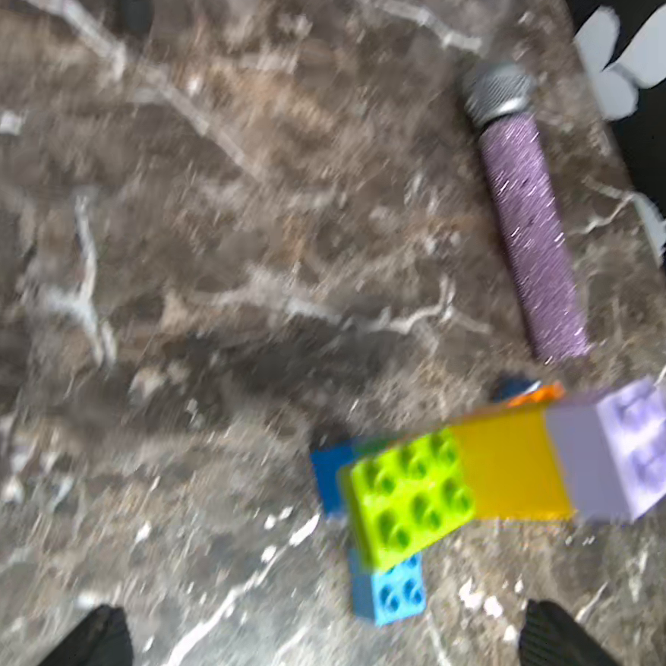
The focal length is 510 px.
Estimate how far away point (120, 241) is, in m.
0.24
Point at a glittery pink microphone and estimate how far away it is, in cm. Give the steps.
Location: (529, 225)
Edges: (490, 63), (564, 358)
Size in pixels = sqrt((564 - 490)^2 + (358 - 63)^2) = 304 px
Real size: about 22.6 cm
Depth = focal length * real size / size in pixels = 510 * 22.6 / 304 = 37.9 cm
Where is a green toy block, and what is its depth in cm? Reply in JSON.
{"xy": [461, 479], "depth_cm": 18.3}
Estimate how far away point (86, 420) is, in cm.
21.2
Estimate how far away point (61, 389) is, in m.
0.21
